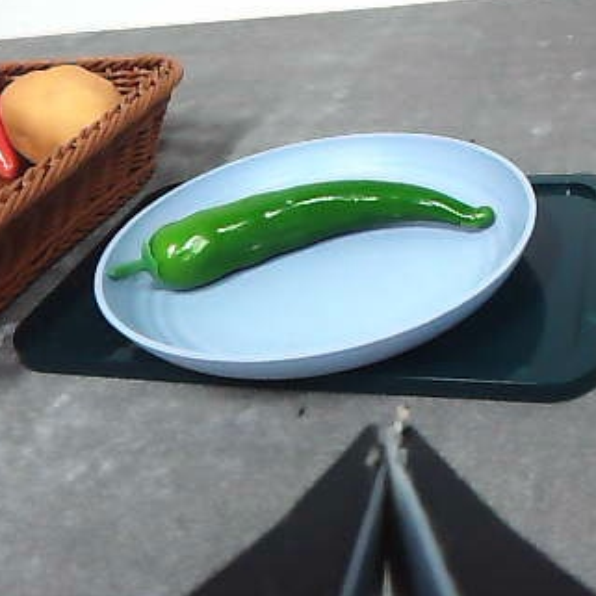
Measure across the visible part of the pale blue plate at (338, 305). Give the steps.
Physical size ≈ 19.0 cm
Edge pixels: (99, 304), (534, 210)
Size in pixels = √((534 − 99)² + (304 − 210)²) = 445 px
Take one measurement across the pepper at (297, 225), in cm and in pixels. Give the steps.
Physical size ≈ 14.6 cm
Edge pixels: (139, 258), (446, 195)
Size in pixels = √((446 − 139)² + (258 − 195)²) = 313 px
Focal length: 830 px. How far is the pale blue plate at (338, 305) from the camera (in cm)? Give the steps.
Depth = focal length × physical size / size in pixels = 830 × 19.0 / 445 = 35.4 cm
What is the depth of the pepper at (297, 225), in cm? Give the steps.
Depth = focal length × physical size / size in pixels = 830 × 14.6 / 313 = 38.7 cm
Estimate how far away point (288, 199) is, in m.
0.399
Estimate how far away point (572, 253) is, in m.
0.377
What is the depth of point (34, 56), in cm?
79.0
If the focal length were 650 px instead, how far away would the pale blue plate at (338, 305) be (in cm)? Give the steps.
Depth = focal length × physical size / size in pixels = 650 × 19.0 / 445 = 27.8 cm
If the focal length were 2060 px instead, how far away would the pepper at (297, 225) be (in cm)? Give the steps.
Depth = focal length × physical size / size in pixels = 2060 × 14.6 / 313 = 96.1 cm
